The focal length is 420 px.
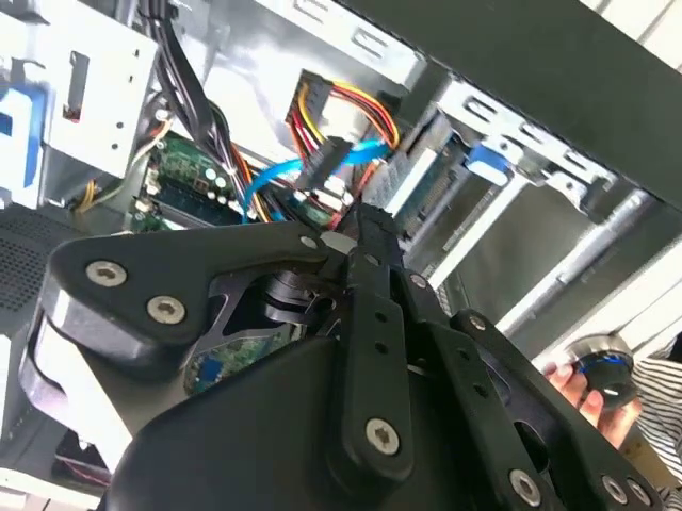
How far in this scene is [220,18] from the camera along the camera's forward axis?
238mm

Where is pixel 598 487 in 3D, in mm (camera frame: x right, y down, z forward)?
(48, 43, 78)

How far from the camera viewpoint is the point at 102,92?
0.162 meters

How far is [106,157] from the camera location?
17.7 centimetres

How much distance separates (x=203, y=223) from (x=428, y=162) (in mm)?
201

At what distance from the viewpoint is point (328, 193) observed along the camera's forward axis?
0.349 m

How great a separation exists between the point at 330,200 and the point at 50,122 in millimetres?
214

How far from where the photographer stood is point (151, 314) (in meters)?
0.069

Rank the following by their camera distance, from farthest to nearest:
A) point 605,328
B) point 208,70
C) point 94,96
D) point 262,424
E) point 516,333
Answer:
point 605,328 > point 208,70 > point 516,333 > point 94,96 > point 262,424

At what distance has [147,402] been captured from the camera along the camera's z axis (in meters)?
0.066

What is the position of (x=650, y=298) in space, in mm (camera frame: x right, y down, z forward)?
(308, 45, 413)

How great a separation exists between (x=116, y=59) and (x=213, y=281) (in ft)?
0.388

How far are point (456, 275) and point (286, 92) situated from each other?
0.622 feet

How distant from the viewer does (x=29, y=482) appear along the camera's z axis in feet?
1.047

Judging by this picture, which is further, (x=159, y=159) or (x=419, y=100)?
(x=159, y=159)

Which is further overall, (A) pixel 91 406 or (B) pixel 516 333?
(B) pixel 516 333

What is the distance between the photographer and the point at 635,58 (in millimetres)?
138

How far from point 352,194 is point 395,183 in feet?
0.227

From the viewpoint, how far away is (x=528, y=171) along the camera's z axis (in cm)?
18.0

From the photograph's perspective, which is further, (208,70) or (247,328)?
(208,70)

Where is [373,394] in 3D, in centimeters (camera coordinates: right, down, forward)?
(0.6, 2.3, 7.0)

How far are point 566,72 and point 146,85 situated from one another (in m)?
0.152

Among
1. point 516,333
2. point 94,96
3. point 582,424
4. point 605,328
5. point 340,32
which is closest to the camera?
point 582,424
